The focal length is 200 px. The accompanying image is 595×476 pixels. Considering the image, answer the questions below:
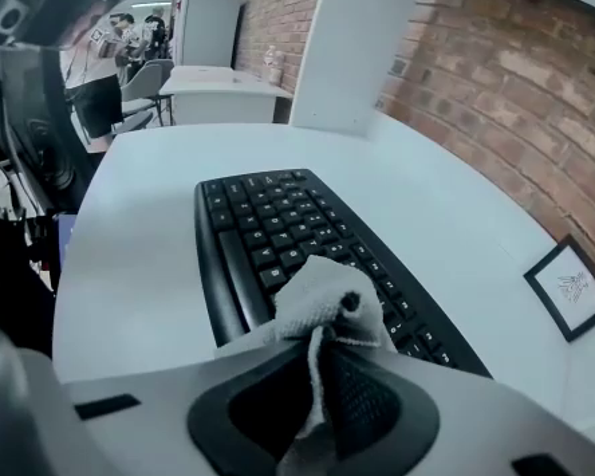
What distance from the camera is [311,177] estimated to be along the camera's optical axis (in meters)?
0.246

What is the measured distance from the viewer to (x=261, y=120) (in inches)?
37.06

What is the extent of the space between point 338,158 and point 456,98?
350 mm

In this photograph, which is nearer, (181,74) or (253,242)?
(253,242)

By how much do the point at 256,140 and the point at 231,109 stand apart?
0.682 metres

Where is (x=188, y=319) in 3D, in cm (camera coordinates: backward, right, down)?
(-13.0, -7.7, 5.6)

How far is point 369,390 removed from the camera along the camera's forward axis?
0.213 feet

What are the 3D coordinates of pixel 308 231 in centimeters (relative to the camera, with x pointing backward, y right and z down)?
(-17.9, 1.0, -0.6)

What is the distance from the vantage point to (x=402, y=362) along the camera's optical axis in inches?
2.79

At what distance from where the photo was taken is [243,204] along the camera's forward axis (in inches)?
7.60

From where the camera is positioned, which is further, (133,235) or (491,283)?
(491,283)

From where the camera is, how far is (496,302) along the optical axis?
0.184 m

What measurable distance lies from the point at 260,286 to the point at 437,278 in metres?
0.193

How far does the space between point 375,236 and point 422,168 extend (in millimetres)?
342

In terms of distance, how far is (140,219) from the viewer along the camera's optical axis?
18.3 centimetres

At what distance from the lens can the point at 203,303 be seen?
0.138 m

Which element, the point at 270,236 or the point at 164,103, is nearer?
the point at 270,236

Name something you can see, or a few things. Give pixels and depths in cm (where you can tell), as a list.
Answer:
- keys (286, 235): 17.2 cm
- cloth (323, 292)
